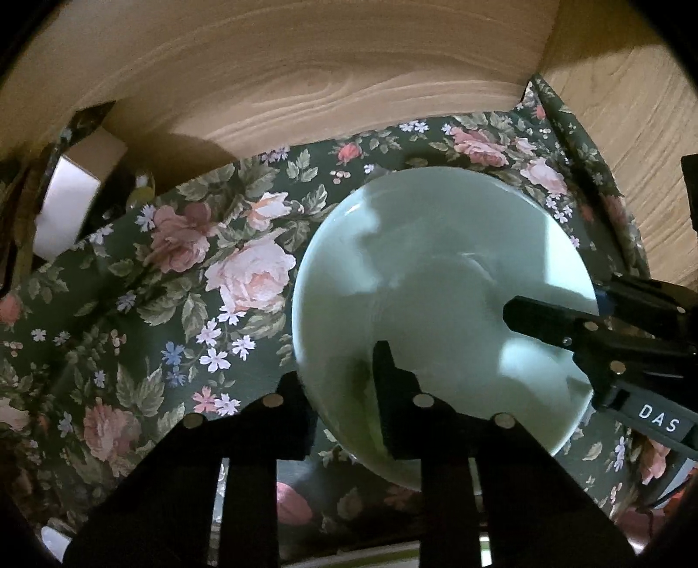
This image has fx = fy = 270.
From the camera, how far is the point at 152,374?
12.0 centimetres.

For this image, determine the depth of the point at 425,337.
13.4 centimetres.

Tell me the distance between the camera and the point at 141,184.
11.7 centimetres.

